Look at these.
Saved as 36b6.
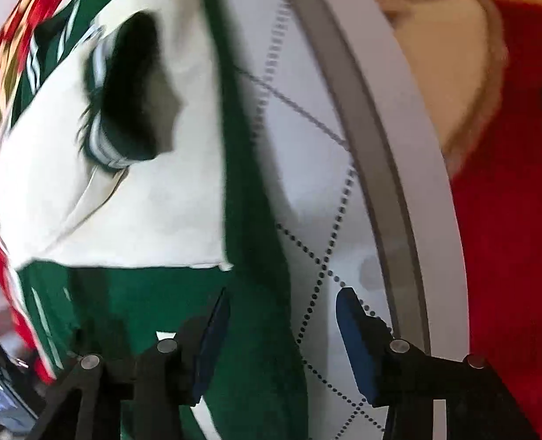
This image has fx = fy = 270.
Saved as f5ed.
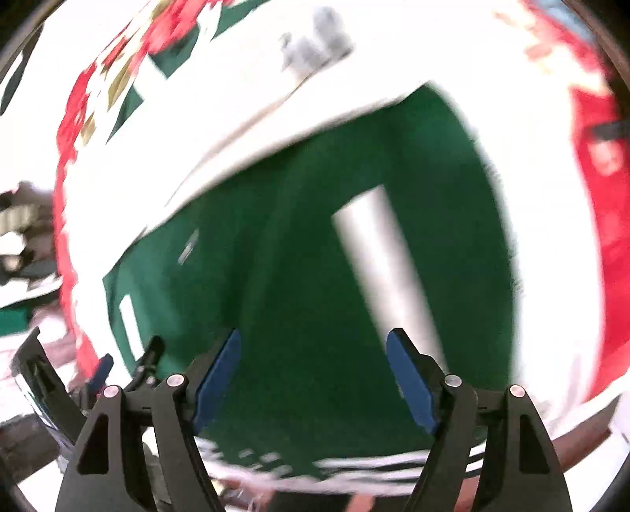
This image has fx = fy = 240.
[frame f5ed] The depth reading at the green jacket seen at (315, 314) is 159 millimeters.
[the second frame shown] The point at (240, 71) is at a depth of 180 millimeters.
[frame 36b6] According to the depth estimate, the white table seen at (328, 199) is 155 millimeters from the camera.
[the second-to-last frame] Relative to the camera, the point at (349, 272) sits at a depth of 159 millimeters.
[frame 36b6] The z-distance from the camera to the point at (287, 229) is 169 millimeters.
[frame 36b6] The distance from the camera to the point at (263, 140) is 162 millimeters.
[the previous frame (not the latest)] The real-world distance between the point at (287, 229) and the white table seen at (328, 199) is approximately 33 millimeters.
